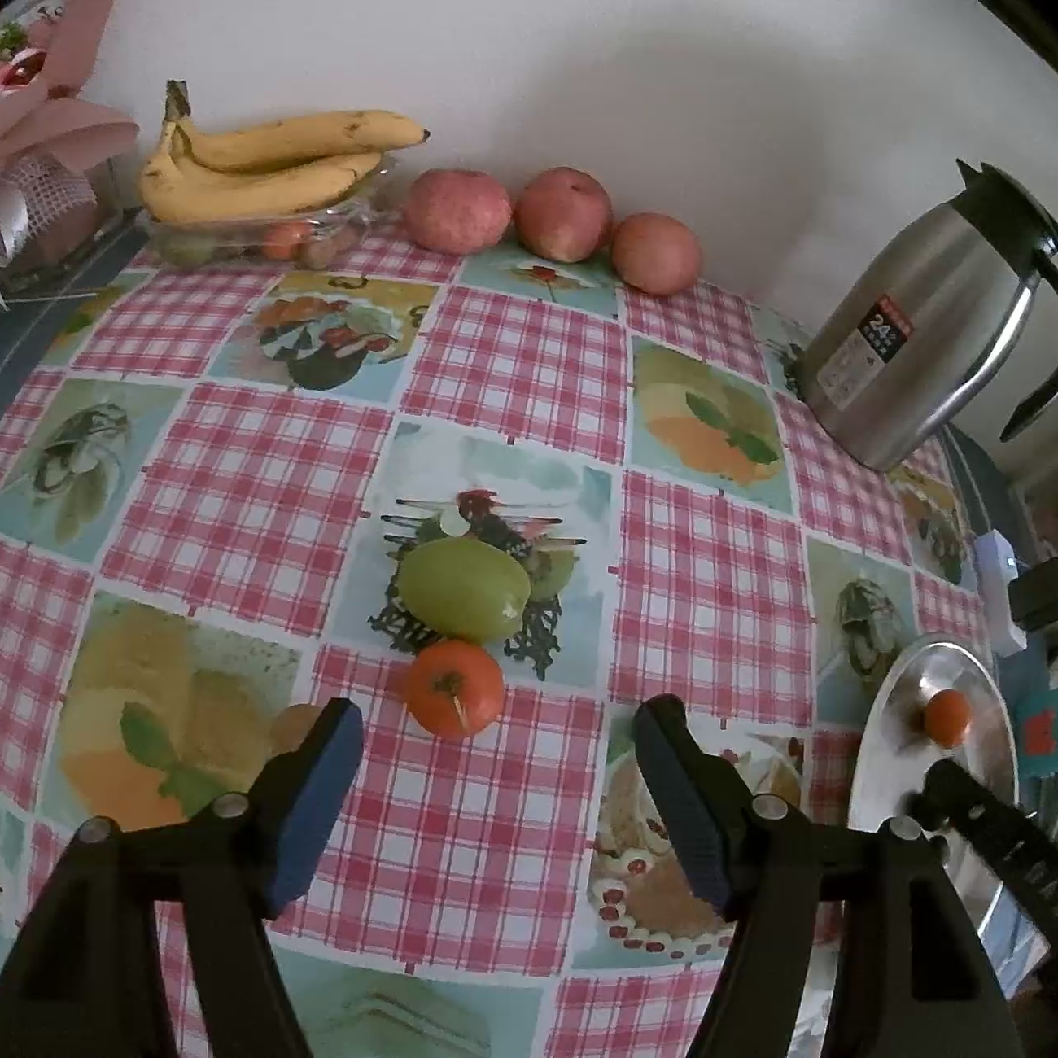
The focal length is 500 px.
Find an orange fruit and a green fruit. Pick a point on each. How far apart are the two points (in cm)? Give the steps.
Orange fruit: pixel (452, 681), depth ≈ 16.9 cm
Green fruit: pixel (461, 585), depth ≈ 18.3 cm
Gap across the image ≈ 3.3 cm
Depth gap = 18.3 - 16.9 = 1.4 cm
Distance = √(gap across the image² + depth gap²) = √(3.3² + 1.4²) = 3.6 cm
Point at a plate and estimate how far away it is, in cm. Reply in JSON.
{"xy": [894, 758], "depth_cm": 21.7}
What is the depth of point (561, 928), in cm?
16.5
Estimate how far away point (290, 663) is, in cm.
19.2
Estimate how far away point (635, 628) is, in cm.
22.4
